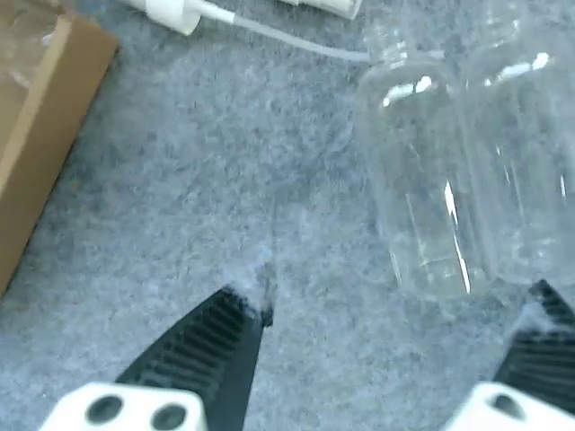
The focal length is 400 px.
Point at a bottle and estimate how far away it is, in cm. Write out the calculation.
Location: (408, 125)
Opposite edges: (391, 23), (439, 298)
Apparent size = √((439 - 391)² + (298 - 23)²) = 279 px
Real size ≈ 13.0 cm
Distance = focal length × real size / apparent size = 400 × 13.0 / 279 = 18.6 cm
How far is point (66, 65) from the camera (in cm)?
15.5
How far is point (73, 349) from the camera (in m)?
0.222
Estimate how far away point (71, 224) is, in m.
0.205
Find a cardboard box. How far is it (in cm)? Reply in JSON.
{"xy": [42, 108], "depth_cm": 15.5}
